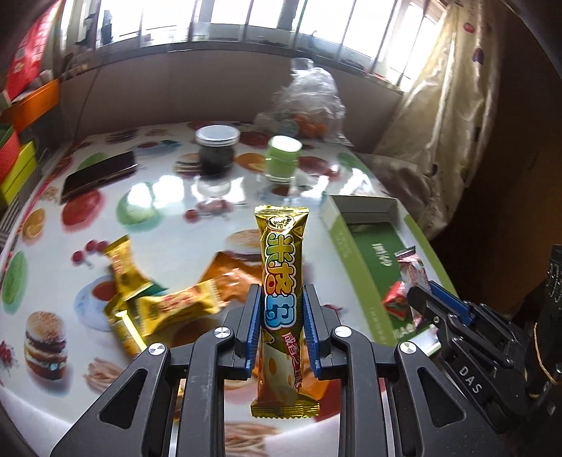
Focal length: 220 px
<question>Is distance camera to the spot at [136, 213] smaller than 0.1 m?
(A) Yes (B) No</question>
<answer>(B) No</answer>
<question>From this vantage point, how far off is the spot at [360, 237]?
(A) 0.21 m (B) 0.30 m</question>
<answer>(B) 0.30 m</answer>
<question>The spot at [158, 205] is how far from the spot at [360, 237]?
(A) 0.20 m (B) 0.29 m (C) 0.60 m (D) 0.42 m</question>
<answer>(B) 0.29 m</answer>
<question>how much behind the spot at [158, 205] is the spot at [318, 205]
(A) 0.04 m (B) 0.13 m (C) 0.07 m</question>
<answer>(C) 0.07 m</answer>
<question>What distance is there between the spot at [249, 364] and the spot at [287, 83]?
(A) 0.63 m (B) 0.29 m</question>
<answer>(A) 0.63 m</answer>
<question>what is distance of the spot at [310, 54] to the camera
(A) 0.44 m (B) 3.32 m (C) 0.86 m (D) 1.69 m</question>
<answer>(A) 0.44 m</answer>
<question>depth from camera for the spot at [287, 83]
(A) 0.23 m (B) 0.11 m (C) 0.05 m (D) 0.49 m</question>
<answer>(D) 0.49 m</answer>
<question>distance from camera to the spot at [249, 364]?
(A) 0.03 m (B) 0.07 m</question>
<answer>(B) 0.07 m</answer>
